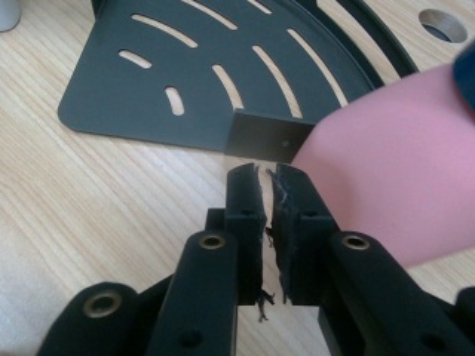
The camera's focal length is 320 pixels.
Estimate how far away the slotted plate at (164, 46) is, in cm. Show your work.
True size ≈ 21.3 cm
Edge pixels: (73, 75), (370, 75)
Size in the image = 370 - 73 = 297 px
Depth = focal length × true size / size in the image = 320 × 21.3 / 297 = 22.9 cm
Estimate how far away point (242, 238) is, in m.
0.079
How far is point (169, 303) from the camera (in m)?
0.055
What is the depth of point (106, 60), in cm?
21.8
